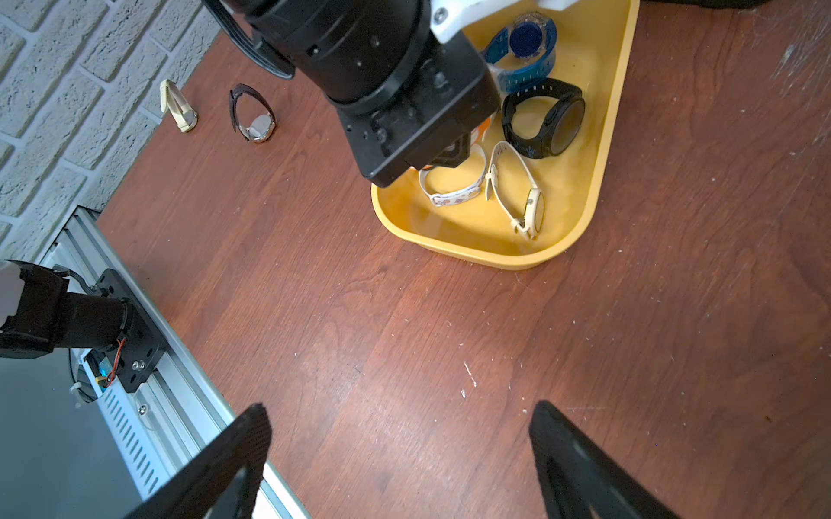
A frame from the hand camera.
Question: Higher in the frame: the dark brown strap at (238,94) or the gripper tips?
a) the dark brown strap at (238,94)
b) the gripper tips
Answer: a) the dark brown strap at (238,94)

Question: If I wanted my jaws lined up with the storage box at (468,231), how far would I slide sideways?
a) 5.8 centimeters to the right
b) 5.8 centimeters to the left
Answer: a) 5.8 centimeters to the right

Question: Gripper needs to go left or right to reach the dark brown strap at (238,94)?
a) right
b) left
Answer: b) left

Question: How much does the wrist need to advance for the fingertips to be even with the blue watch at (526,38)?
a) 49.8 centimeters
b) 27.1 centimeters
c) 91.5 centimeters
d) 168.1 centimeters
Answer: b) 27.1 centimeters

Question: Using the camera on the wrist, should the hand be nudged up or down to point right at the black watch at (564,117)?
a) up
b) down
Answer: a) up

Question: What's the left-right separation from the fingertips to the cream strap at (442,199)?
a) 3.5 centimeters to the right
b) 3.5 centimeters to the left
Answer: a) 3.5 centimeters to the right

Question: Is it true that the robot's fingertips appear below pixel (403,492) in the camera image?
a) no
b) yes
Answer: a) no

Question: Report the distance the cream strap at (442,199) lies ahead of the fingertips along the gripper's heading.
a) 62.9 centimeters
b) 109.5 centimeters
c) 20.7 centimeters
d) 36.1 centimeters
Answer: c) 20.7 centimeters

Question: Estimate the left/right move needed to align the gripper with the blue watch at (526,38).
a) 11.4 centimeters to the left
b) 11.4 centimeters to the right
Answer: b) 11.4 centimeters to the right

